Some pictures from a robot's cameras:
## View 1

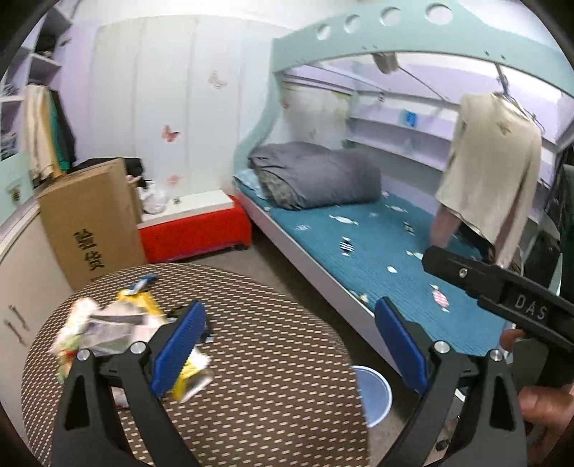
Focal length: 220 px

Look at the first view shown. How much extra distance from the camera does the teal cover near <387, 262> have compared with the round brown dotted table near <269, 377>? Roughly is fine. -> by 70 centimetres
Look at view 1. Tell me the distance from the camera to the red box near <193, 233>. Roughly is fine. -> It's 138 centimetres away.
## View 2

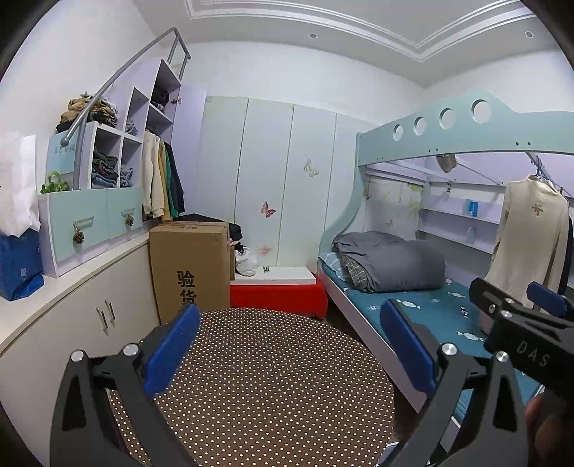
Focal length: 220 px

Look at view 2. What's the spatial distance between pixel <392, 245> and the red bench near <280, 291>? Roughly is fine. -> Just about 97 centimetres.
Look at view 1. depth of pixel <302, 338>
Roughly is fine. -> Pixel <302, 338> sits about 29 centimetres away.
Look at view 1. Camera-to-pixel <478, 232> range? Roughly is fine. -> The depth is 67 centimetres.
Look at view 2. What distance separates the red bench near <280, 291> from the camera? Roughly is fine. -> I'd estimate 165 centimetres.
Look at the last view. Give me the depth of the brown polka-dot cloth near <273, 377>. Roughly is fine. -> It's roughly 38 centimetres from the lens.
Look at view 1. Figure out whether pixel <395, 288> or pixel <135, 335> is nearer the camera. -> I'd say pixel <135, 335>.
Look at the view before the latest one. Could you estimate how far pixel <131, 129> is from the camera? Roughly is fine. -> Roughly 109 centimetres from the viewpoint.
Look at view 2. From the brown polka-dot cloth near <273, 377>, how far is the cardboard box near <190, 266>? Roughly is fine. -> Around 92 centimetres, point to point.
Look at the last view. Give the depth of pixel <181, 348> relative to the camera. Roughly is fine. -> It's about 9 centimetres away.
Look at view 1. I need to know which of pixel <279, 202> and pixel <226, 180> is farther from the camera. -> Pixel <226, 180> is further away.
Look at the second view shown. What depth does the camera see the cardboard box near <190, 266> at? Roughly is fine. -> Depth: 114 centimetres.
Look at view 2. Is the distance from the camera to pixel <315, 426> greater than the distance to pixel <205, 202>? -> No.
